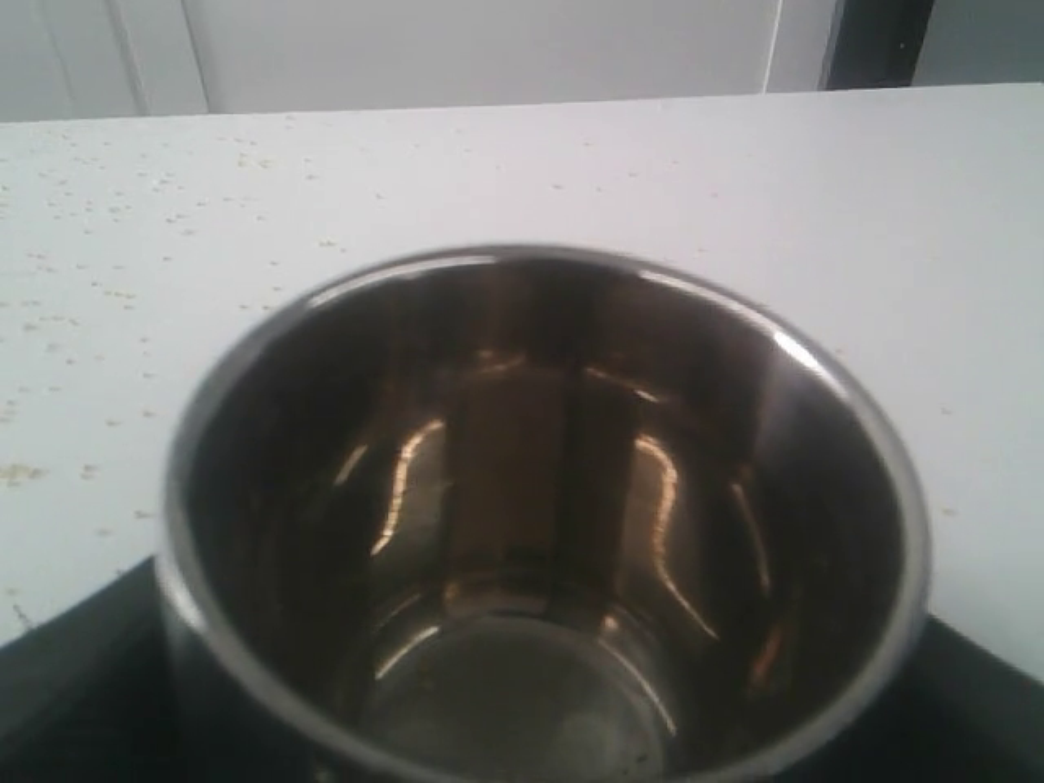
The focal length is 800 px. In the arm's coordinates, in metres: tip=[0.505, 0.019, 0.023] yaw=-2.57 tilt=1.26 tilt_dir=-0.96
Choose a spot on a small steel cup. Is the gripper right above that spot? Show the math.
Small steel cup: at (537, 540)
Where the gripper would land: (529, 683)
Gap right in the image ≈ 0.004 m
Gap up in the image ≈ -0.009 m (as if seen from straight overhead; perspective puts the point's pixel above the landing spot)
Image right, in the arm's axes = (cos(yaw), sin(yaw)) = (cos(-2.57), sin(-2.57)) = (-0.841, -0.541)
Image up, in the arm's axes = (-sin(yaw), cos(yaw)) = (0.541, -0.841)
Move = gap right * image right + gap up * image up = 0.004 * (-0.841, -0.541) + (-0.009) * (0.541, -0.841) = (-0.008, 0.005) m
New position = tip + move = (0.505, 0.019) + (-0.008, 0.005) = (0.497, 0.024) m
Distance to move = sqrt((-0.008)^2 + 0.005^2) = 0.009 m
Lined up (within 0.02 m)? 0.009 < 0.02, so yes
